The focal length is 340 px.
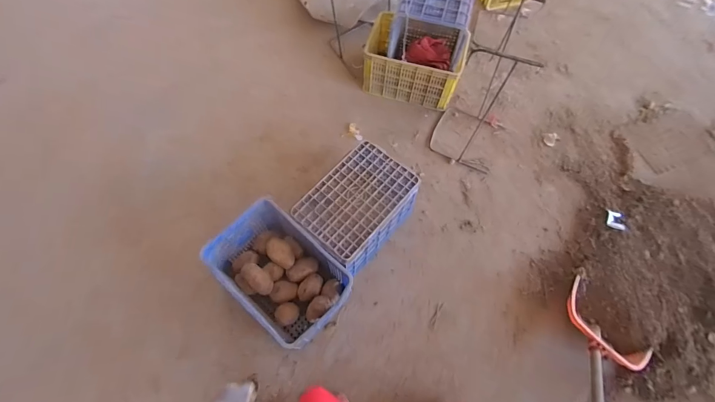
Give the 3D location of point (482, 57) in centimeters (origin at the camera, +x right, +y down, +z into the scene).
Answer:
(77.1, -88.7, 208.9)

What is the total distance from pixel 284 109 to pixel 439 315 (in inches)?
56.09

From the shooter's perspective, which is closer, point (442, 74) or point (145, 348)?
point (145, 348)

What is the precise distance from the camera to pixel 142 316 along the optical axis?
58.79 inches

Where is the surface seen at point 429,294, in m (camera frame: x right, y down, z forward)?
(0.325, 0.424, 1.535)

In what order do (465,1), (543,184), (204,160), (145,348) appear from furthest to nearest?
(204,160)
(543,184)
(465,1)
(145,348)

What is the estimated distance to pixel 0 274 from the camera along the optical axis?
1518 millimetres

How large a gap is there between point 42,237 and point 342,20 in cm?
192.8

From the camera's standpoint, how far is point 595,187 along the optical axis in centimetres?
179.2

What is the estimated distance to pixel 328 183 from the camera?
1.44 m

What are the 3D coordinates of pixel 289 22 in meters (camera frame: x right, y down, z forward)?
(-0.463, -1.217, 2.304)

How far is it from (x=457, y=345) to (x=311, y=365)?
63.0 cm

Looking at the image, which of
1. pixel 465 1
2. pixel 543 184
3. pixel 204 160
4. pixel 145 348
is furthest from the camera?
pixel 204 160

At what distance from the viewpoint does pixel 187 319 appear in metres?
1.52

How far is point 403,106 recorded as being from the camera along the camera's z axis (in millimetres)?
1989

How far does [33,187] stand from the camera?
1735 mm

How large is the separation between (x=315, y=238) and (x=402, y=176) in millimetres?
455

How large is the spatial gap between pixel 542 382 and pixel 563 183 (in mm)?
994

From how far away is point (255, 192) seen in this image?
1.69 meters

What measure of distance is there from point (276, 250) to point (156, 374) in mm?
707

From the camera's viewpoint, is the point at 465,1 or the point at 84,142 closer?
the point at 465,1

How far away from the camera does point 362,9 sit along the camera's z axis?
6.404 ft

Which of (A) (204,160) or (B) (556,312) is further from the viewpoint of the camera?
(A) (204,160)
